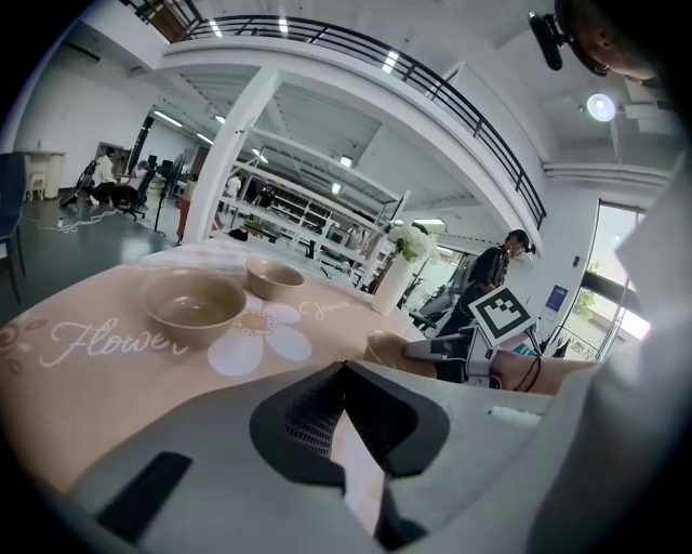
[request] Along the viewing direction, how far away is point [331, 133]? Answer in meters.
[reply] 2.549 meters
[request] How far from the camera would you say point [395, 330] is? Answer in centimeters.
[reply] 42.1 centimeters
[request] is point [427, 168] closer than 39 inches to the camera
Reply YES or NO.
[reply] NO
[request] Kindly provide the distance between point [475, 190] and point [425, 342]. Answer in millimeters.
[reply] 2656 millimeters
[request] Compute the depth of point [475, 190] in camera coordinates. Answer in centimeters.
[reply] 175.9 centimeters
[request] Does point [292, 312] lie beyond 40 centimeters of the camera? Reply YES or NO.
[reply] NO
